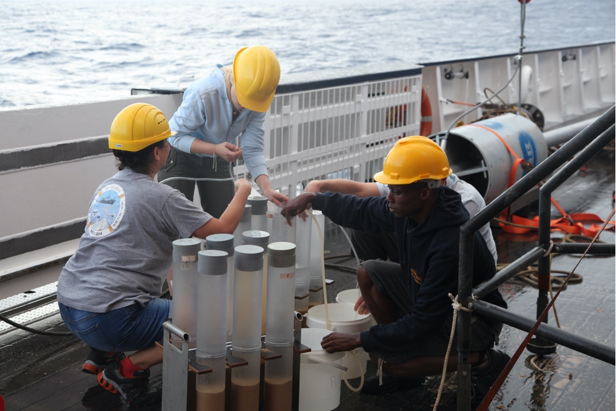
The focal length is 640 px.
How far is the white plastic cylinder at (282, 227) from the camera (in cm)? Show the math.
Edges: (278, 212), (278, 241)
Actual size ≈ 14.6 cm
Apparent size = 241 - 212 = 29 px
Distance = focal length * actual size / apparent size = 640 * 14.6 / 29 = 322.2 cm
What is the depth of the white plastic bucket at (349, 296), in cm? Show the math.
Edges: (335, 299), (360, 295)
Actual size ≈ 14.0 cm
Apparent size = sqrt((360 - 335)^2 + (299 - 295)^2) = 25 px
Distance = focal length * actual size / apparent size = 640 * 14.0 / 25 = 358.4 cm
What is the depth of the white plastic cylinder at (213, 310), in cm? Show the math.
Edges: (213, 249), (211, 357)
Actual size ≈ 39.8 cm
Apparent size = sqrt((213 - 211)^2 + (357 - 249)^2) = 108 px
Distance = focal length * actual size / apparent size = 640 * 39.8 / 108 = 235.9 cm
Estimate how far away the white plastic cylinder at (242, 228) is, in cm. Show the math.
Edges: (251, 206), (234, 246)
Actual size ≈ 21.0 cm
Apparent size = sqrt((251 - 234)^2 + (246 - 206)^2) = 43 px
Distance = focal length * actual size / apparent size = 640 * 21.0 / 43 = 312.6 cm
